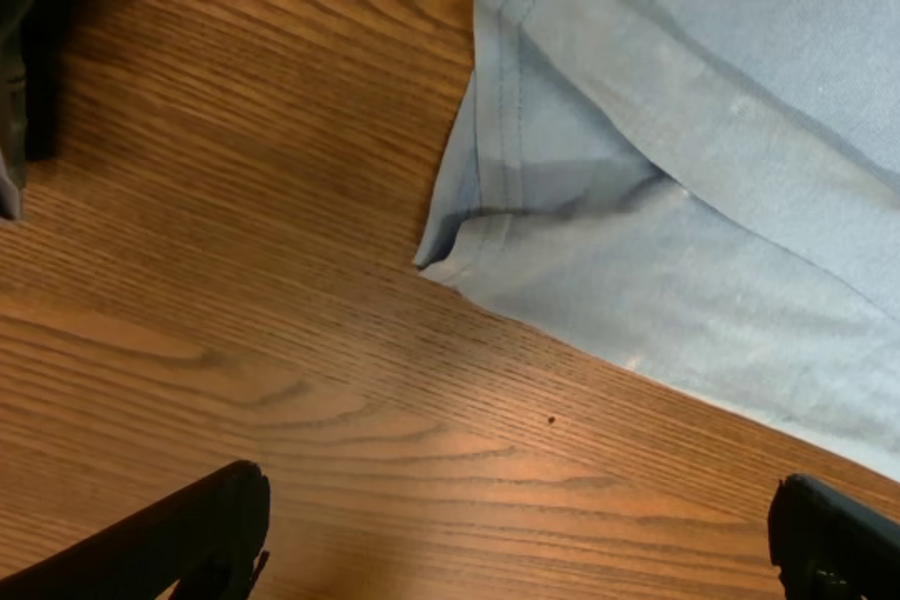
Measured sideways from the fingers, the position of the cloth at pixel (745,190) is 0.08 m right.
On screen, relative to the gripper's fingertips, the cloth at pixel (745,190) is higher.
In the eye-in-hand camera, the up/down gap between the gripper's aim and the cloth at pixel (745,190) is 0.02 m up.
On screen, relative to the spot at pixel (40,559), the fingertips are higher.
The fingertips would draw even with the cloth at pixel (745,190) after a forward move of 0.12 m.
